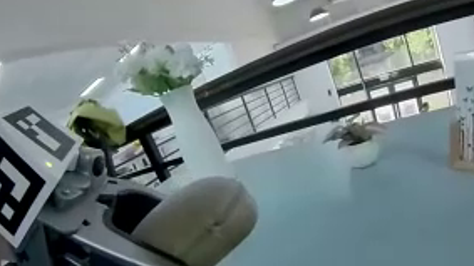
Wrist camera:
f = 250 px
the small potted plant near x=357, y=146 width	0.078m
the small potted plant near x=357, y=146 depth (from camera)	0.379m
